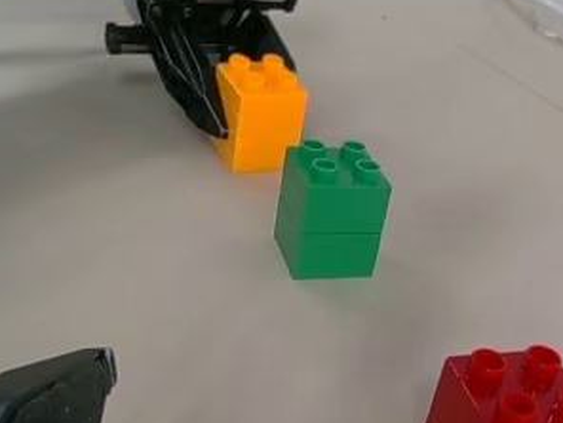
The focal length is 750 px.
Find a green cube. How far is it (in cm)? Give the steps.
Pixel: (335, 191)
Edge pixels: (282, 186), (391, 189)
Span in the image = √((391 − 282)² + (189 − 186)²) = 109 px
Actual span ≈ 4.1 cm
Distance from the camera = focal length × actual span / span in the image = 750 × 4.1 / 109 = 28.2 cm
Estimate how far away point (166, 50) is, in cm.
34.8
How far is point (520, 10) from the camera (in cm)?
68.5
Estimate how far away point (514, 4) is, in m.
0.703
